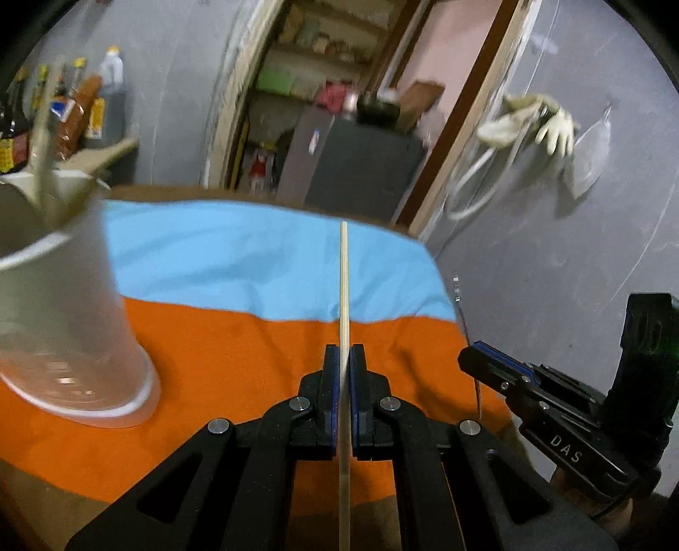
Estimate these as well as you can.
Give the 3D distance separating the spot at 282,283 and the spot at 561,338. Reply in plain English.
I get 719 millimeters.
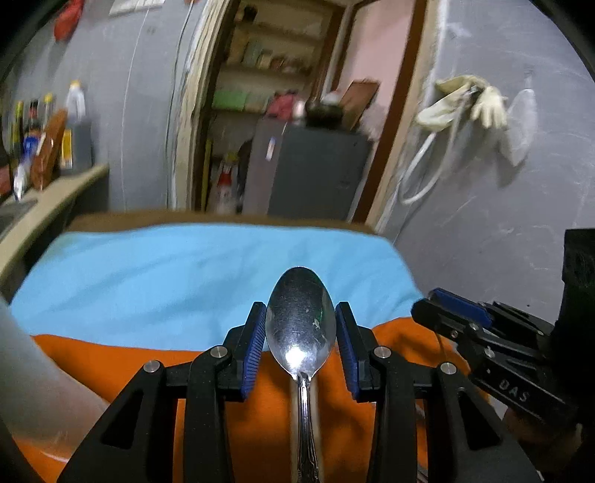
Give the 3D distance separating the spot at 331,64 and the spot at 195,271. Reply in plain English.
I get 1956 millimeters.
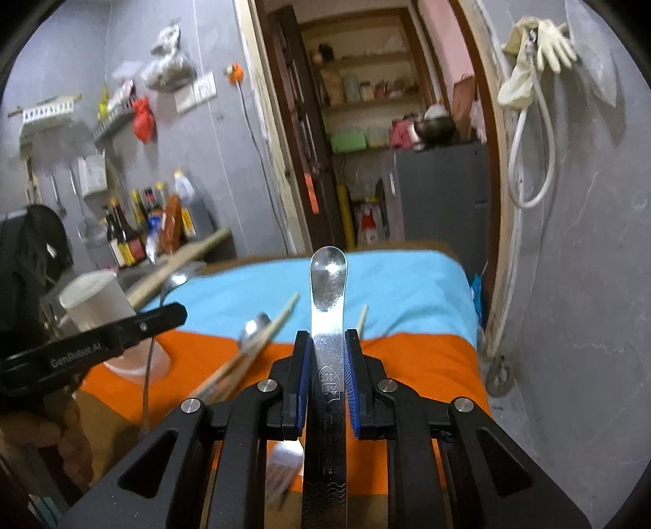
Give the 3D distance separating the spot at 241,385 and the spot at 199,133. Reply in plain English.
I get 810 millimeters.
